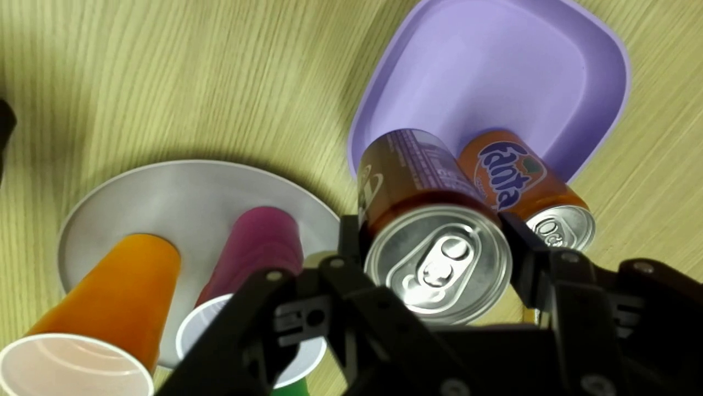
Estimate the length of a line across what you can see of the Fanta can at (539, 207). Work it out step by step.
True size ≈ 11.1 cm
Opposite edges: (472, 139), (580, 248)
Size in the image = sqrt((580 - 472)^2 + (248 - 139)^2) = 153 px
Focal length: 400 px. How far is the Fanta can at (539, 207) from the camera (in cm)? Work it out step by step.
Depth = focal length * true size / size in the image = 400 * 11.1 / 153 = 29.0 cm
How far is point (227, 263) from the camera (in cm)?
27.2
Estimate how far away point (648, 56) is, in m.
0.304
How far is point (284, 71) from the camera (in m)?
0.284
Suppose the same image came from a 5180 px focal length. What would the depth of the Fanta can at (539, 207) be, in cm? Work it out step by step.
Depth = focal length * true size / size in the image = 5180 * 11.1 / 153 = 375.8 cm
